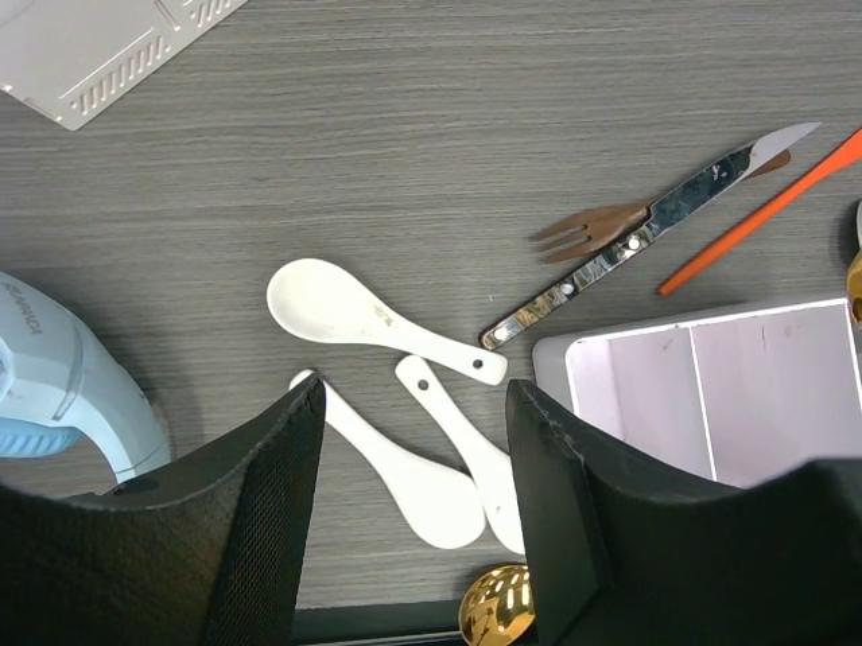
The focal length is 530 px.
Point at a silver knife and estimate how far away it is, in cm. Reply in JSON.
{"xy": [737, 164], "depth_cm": 30.2}
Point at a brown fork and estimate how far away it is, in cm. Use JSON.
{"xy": [594, 228], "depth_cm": 30.5}
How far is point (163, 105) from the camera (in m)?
0.296
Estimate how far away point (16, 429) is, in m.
0.224
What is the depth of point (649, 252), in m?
0.311
